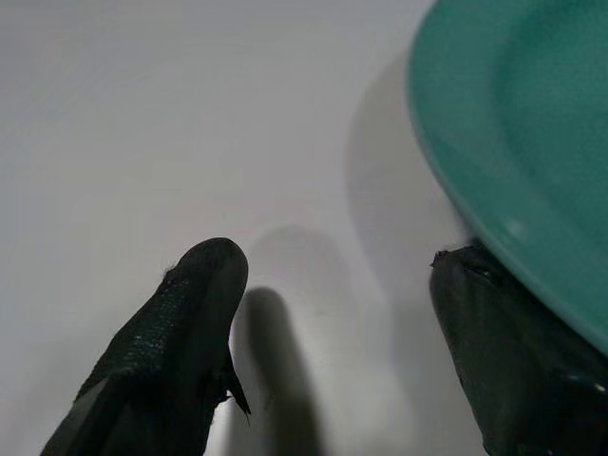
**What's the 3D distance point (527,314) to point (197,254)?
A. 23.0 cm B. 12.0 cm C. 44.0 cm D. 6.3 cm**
D. 6.3 cm

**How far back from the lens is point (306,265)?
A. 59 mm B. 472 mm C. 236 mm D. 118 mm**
D. 118 mm

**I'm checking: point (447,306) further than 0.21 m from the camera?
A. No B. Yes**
A. No

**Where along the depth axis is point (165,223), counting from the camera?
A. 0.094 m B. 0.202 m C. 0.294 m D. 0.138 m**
D. 0.138 m

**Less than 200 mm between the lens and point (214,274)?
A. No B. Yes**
B. Yes

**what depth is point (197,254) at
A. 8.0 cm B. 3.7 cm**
A. 8.0 cm

